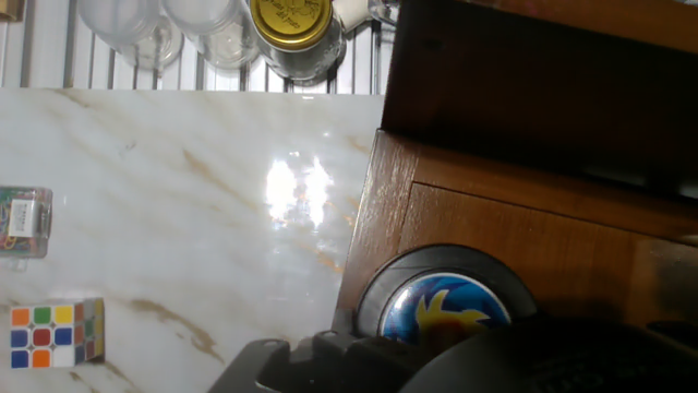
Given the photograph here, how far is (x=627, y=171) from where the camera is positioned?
0.707 feet

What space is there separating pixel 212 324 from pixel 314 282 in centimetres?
10.9

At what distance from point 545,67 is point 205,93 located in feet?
1.440

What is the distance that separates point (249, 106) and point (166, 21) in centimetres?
11.0

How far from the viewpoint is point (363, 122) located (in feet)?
1.673

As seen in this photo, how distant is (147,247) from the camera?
496mm

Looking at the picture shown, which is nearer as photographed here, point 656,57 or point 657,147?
point 656,57

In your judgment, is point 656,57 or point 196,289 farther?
point 196,289

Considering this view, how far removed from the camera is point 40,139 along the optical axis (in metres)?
0.506

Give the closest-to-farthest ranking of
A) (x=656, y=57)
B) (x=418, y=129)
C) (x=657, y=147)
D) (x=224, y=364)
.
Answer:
(x=656, y=57) < (x=657, y=147) < (x=418, y=129) < (x=224, y=364)

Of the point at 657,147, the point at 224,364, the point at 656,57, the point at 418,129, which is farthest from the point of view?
the point at 224,364

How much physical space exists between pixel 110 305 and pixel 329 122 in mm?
284

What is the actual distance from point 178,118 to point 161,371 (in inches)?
9.95

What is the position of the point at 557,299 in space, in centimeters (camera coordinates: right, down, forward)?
(9.3, 4.7, 22.9)

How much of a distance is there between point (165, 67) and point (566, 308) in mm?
452

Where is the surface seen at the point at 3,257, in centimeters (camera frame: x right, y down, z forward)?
(-35.1, 5.8, 49.3)

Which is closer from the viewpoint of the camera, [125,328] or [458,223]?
[458,223]

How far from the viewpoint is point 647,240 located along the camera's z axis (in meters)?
0.230

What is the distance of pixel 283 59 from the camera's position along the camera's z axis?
1.517 ft

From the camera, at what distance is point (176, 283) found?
493mm

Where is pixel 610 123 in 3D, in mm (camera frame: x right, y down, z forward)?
(83, -24, 162)

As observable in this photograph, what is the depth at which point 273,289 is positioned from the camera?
1.619 ft

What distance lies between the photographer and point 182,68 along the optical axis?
0.515 metres
